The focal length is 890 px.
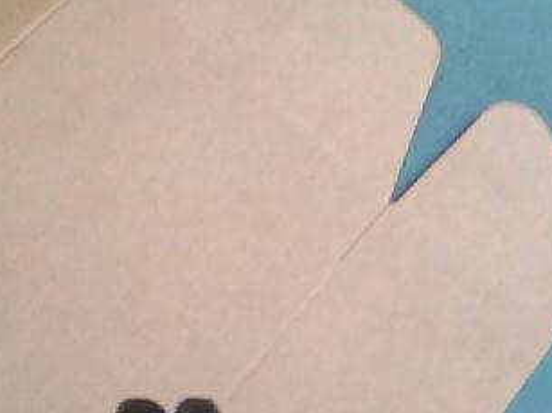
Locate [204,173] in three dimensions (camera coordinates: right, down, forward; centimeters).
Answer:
(-3.4, -1.6, 41.8)

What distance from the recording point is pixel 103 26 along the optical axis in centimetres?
42.8

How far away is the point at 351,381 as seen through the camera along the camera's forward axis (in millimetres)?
406

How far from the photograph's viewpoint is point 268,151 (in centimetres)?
43.3

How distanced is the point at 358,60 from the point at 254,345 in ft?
0.53

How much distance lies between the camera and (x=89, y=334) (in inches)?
14.81

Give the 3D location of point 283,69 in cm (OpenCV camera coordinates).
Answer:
(0.3, -6.9, 45.0)

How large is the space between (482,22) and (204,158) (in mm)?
177

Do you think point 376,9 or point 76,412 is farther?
point 376,9

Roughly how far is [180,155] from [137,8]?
8.0 cm

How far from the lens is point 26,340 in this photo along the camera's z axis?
1.204 ft

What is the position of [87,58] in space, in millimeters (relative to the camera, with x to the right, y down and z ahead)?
(-90, -71, 420)

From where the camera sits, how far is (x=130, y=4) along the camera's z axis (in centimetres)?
43.6

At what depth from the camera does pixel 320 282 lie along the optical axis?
0.42 meters

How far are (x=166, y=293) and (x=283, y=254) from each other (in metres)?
0.06

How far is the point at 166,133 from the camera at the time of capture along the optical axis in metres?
0.42

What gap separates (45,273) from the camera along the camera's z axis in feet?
1.24

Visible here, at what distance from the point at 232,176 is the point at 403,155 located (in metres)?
0.09

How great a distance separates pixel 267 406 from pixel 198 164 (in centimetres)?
11.6
